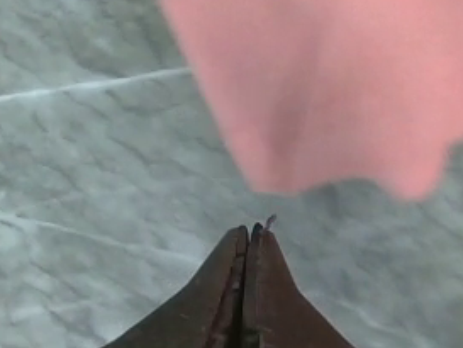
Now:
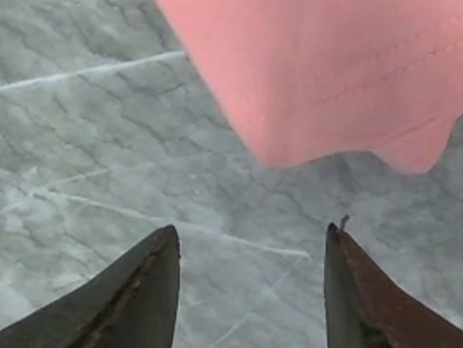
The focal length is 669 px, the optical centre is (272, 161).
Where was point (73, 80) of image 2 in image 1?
[57, 97]
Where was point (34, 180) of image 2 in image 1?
[1, 205]
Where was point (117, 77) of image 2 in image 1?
[106, 94]
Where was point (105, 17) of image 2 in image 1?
[100, 30]
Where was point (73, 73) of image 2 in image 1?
[57, 89]
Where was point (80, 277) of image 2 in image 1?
[45, 309]
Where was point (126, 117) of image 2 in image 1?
[111, 138]
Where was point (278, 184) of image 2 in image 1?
[265, 209]
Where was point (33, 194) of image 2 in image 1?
out of view
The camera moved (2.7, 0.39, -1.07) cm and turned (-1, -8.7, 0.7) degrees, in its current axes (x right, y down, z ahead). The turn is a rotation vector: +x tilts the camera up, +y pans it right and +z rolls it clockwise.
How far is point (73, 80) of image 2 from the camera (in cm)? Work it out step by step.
In image 1: (57, 97)
Lens distortion: small
Without the rotation = (57, 97) rotated by (1, 8.7, -0.7) degrees = (164, 90)
Shift in x = 164 - 73 = 91 px
Pixels from centre = 164 - 272 = -108 px
Depth = (focal length · move right - pixels from centre · move ahead) / shift = (669 · 2.7 - (-108) · (-1.07)) / 91 = (1806.3 - 115.56) / 91 = 1690.74 / 91 = 18.6 cm
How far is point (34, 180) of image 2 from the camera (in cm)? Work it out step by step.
In image 1: (1, 205)
Lens distortion: small
Without the rotation = (1, 205) rotated by (1, 8.7, -0.7) degrees = (114, 194)
Shift in x = 114 - 34 = 80 px
Pixels from centre = 114 - 272 = -158 px
Depth = (focal length · move right - pixels from centre · move ahead) / shift = (669 · 2.7 - (-158) · (-1.07)) / 80 = (1806.3 - 169.06) / 80 = 1637.24 / 80 = 20.5 cm
